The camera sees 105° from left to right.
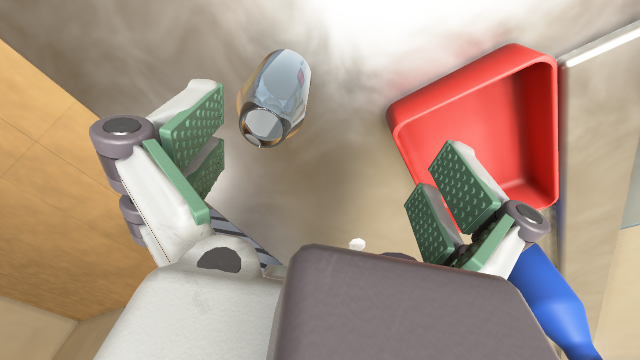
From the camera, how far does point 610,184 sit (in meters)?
0.207

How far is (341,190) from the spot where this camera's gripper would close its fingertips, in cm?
10.8

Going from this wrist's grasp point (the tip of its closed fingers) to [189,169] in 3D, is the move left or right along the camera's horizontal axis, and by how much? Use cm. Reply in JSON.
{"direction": "left", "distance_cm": 6.2}

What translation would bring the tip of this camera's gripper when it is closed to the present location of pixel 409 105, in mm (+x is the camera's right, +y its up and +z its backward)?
(54, 35, -27)

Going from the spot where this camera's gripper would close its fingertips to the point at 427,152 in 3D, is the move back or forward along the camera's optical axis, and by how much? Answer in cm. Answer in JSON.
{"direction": "forward", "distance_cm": 6.9}

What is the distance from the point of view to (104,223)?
1.746 metres

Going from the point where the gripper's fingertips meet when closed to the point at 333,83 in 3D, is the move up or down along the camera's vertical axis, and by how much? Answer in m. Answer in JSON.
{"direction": "up", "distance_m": 0.054}

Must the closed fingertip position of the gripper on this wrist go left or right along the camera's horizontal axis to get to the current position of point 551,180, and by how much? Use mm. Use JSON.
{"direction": "right", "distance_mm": 166}

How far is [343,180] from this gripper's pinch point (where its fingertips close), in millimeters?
98

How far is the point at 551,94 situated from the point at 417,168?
0.096 metres

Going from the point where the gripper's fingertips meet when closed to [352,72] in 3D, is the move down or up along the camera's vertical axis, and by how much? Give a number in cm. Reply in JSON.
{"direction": "up", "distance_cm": 6.0}

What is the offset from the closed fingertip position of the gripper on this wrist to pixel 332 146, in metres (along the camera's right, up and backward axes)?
(0.006, 0.014, -0.072)

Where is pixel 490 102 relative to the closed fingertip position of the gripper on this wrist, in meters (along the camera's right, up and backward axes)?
(0.117, 0.041, -0.040)

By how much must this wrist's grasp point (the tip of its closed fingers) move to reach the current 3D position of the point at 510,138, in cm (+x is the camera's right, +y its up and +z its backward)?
(14.5, 1.8, -5.7)

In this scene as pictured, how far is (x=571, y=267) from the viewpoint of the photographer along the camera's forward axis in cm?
28.7

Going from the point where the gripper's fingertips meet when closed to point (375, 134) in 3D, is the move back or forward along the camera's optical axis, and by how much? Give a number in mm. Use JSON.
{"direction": "forward", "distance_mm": 63}

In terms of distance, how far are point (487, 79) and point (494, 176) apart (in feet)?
0.374

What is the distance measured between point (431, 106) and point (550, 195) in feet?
0.443

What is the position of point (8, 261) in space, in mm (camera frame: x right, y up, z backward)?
(-2722, -712, -2145)

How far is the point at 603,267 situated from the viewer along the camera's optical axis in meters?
0.284
